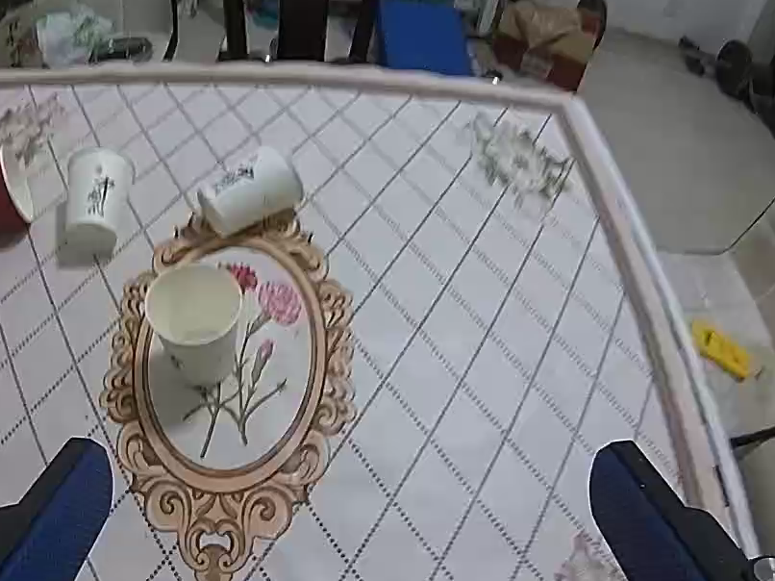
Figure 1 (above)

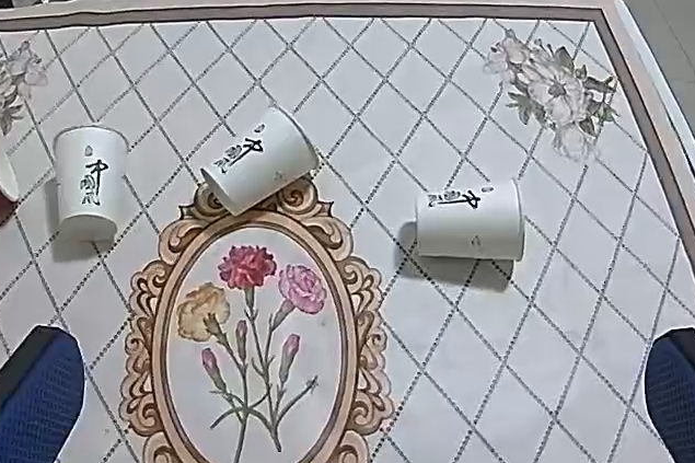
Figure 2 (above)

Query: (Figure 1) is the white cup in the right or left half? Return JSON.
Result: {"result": "left"}
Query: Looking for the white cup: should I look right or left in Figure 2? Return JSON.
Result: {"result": "right"}
